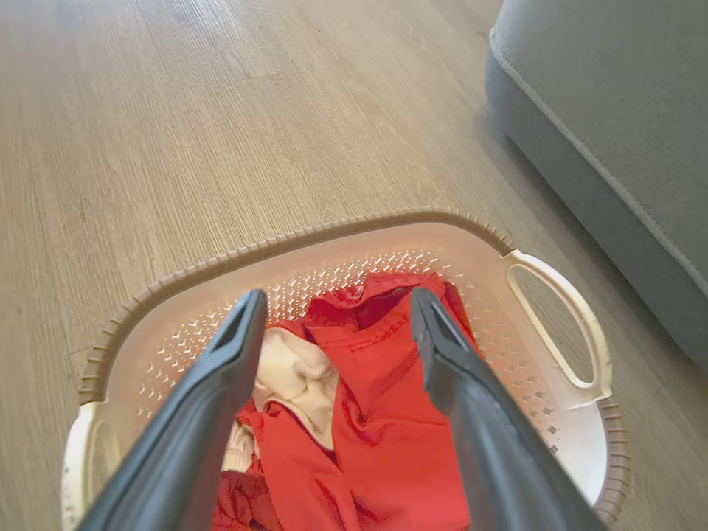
(1) distance camera the clothing located at (390, 428)
Solution: 26.7 centimetres
(2) Depth ordering question: the seat located at (678, 148) in front of the basket located at (324, 232) relative to the camera? Yes or no?
Solution: No
(3) Please determine how far apart the seat located at (678, 148) and the basket located at (324, 232) are.
Solution: 34.5 centimetres
(4) does the spot at (650, 456) sit closer to the lens than the spot at (49, 391) does
Yes or no?
Solution: No
